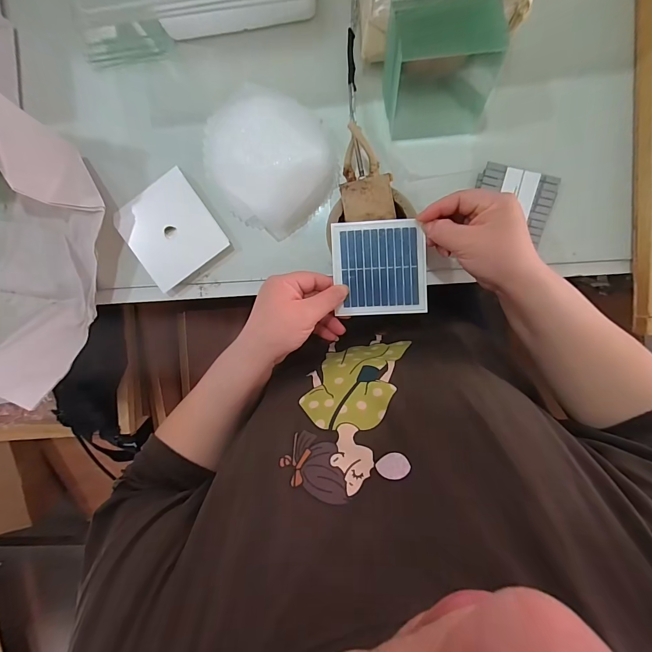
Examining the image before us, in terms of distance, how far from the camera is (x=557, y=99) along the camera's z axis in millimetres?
371

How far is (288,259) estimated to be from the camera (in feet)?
1.332

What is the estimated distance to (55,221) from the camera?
0.400m

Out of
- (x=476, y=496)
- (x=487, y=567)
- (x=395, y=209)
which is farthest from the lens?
(x=395, y=209)

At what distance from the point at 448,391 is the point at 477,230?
0.472 feet

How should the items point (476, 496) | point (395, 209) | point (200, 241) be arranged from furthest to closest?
point (200, 241) > point (395, 209) > point (476, 496)

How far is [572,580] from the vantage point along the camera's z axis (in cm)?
17.6

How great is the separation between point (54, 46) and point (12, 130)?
0.196m

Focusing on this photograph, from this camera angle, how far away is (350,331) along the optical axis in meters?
0.465

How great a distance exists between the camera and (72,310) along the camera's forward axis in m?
0.398

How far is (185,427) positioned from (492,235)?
343mm

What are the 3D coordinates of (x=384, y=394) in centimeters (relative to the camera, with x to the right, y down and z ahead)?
(5.1, 5.9, 29.6)

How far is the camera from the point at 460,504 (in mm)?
216

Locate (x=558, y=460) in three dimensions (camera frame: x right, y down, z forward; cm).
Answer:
(15.7, 9.1, 23.3)

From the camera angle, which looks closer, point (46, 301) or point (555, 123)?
point (555, 123)

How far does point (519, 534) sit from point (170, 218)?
0.424 m

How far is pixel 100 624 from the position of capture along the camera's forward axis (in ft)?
0.698

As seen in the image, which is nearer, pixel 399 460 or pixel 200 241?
pixel 399 460

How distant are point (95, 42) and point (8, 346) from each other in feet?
1.141

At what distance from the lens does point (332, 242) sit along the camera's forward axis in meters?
0.356

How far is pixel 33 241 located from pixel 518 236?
0.518 m

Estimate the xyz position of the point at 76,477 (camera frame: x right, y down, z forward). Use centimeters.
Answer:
(-73.5, 44.5, 101.2)

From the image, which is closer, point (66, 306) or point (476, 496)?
point (476, 496)
